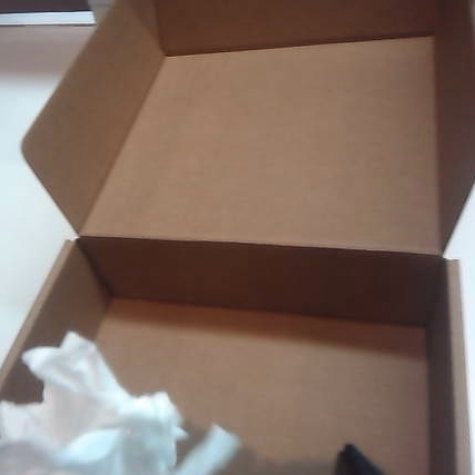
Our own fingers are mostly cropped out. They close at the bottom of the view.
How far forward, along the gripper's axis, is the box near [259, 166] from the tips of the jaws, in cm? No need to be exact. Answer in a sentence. Along where the gripper points, the separation between its tips and the box near [259, 166] is 21 centimeters.
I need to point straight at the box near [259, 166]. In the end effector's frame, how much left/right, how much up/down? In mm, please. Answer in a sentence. It's 38 millimeters right and 21 millimeters down in the gripper's frame.
